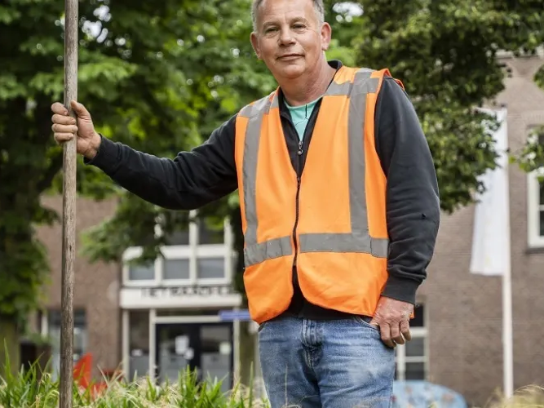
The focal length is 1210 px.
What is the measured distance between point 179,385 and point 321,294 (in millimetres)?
2728

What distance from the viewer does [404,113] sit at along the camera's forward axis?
3338mm

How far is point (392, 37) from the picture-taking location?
10.7m

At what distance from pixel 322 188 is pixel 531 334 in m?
20.9

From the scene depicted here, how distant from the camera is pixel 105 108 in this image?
1235cm

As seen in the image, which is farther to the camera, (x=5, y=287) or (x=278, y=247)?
(x=5, y=287)

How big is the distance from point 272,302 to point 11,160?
10.1m

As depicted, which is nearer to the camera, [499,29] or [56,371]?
[56,371]

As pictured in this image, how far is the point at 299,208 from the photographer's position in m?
3.39

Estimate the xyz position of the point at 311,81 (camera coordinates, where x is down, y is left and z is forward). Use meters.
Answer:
(-0.35, -0.11, 3.50)

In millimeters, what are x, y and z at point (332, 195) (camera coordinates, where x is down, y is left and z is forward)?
(-24, -167, 3354)

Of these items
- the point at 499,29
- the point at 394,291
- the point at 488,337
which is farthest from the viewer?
the point at 488,337

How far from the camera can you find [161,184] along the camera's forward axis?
376cm

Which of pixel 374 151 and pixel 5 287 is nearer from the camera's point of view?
pixel 374 151

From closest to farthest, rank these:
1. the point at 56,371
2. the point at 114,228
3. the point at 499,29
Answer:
the point at 56,371
the point at 499,29
the point at 114,228

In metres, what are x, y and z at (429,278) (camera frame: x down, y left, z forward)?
(1.47, -3.11, 24.05)

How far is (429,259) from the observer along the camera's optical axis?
327 centimetres

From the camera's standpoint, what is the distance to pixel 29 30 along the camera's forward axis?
39.9 ft

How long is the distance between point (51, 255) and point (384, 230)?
24.6 metres

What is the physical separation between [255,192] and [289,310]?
1.24 feet

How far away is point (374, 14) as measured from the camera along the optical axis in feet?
36.9

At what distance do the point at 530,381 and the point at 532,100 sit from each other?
541 cm

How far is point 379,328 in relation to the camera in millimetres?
3265
